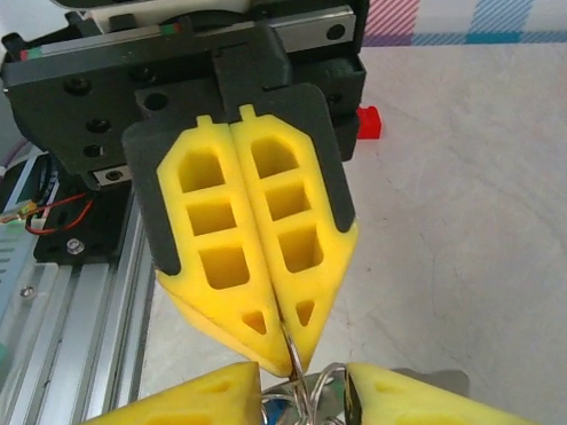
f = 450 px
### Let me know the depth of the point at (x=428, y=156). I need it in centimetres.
~47cm.

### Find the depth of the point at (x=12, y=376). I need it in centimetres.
~31cm.

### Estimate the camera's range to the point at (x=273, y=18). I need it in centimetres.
~13cm.

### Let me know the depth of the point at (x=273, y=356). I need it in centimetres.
~10cm.

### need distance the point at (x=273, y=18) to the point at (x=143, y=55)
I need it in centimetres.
~4cm.

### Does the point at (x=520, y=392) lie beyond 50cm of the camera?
No.

